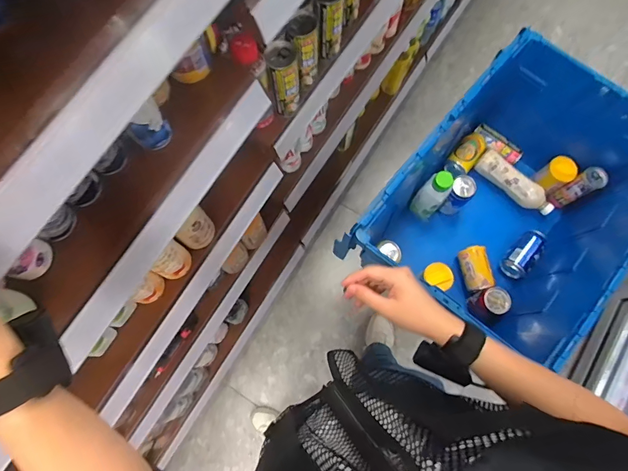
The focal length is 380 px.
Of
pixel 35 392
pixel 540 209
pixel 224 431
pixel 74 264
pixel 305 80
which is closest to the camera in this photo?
pixel 35 392

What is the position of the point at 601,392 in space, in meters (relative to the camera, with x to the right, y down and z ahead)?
(0.847, 0.465, 1.123)

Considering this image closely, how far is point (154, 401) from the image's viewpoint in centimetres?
88.2

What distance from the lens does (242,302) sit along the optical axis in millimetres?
1103

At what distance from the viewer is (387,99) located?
1409 millimetres

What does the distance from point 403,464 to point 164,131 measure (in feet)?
1.47

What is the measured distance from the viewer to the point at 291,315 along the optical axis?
134.3cm

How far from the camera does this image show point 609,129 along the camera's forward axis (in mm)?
828

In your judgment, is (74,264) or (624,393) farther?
(624,393)

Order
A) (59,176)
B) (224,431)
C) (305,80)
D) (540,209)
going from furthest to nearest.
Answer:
(224,431)
(540,209)
(305,80)
(59,176)

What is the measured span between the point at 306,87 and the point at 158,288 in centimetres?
47.1

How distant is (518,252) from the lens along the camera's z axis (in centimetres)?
89.9

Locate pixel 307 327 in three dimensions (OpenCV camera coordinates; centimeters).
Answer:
(-2.3, 33.1, 133.3)

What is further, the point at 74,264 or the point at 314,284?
the point at 314,284

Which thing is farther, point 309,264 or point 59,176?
point 309,264

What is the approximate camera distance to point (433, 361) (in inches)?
18.78

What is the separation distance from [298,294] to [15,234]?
112.0 centimetres

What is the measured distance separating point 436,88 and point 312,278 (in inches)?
35.44

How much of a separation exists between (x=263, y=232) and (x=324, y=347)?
56.1 cm

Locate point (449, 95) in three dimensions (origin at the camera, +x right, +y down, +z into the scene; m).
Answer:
(0.523, -0.538, 1.507)

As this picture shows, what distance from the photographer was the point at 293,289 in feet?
4.50

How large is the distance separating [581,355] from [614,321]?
15.0cm

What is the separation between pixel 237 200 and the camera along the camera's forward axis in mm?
746
